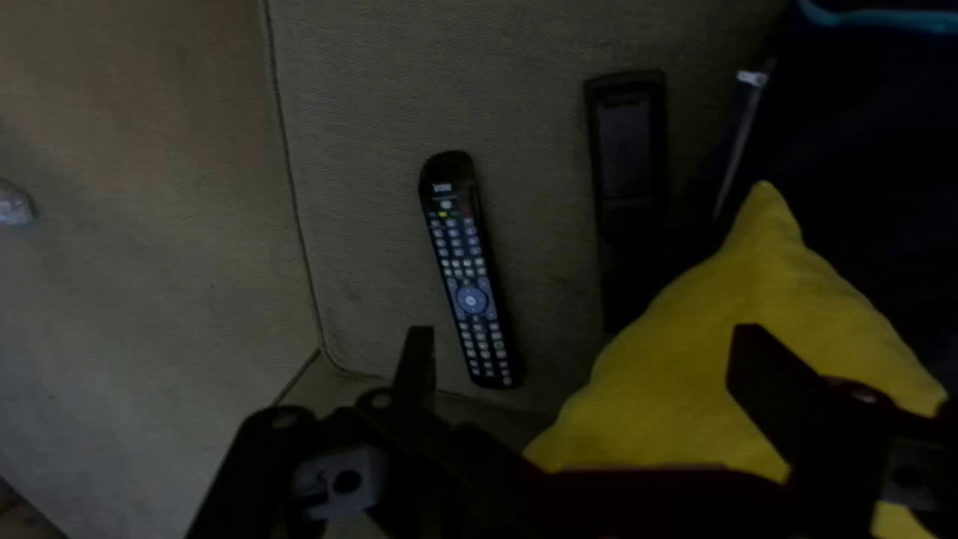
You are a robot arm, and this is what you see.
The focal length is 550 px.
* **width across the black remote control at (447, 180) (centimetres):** 4
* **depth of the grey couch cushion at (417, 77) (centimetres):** 41
